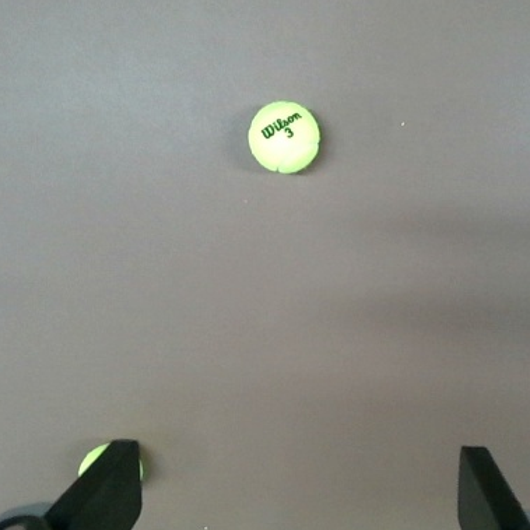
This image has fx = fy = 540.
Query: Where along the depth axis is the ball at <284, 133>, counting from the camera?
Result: Approximately 502 mm.
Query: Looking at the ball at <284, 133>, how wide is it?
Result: Approximately 66 mm.
